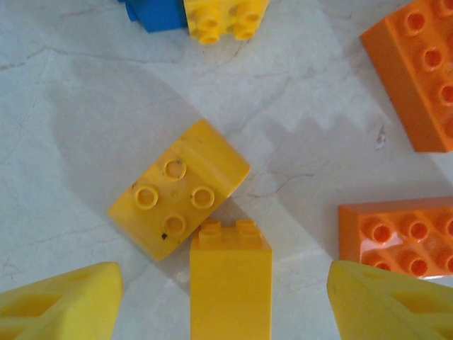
the yellow brick at (230, 284) offset from gripper (L/R) (centimeters; positive means right):
0.2
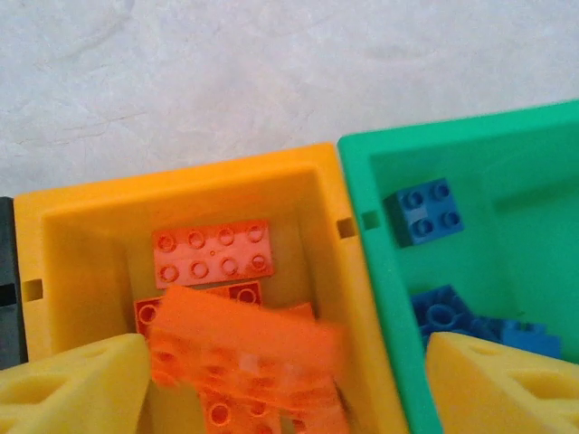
the green bin at (380, 271) offset from gripper (L/R) (centimeters; positive means right):
3.5
